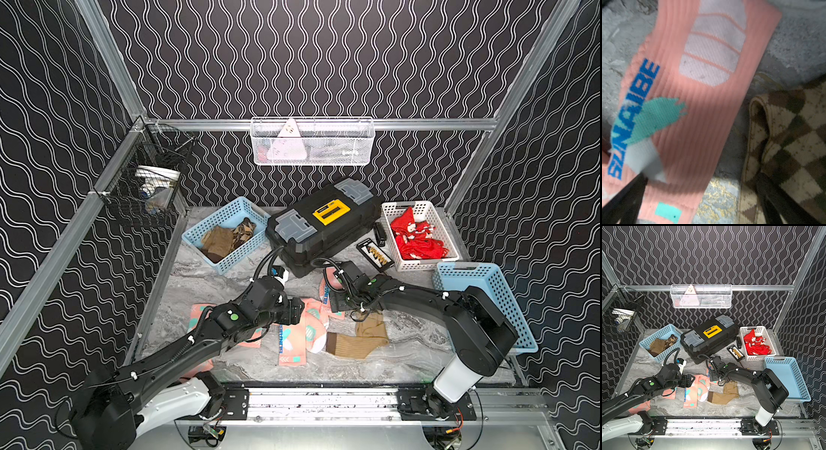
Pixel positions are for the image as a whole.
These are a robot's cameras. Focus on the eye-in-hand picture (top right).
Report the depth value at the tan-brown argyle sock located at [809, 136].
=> 10.2cm.
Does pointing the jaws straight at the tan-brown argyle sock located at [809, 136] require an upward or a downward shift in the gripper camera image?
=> Up.
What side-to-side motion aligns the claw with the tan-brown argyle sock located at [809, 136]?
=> Right by 8.6cm.
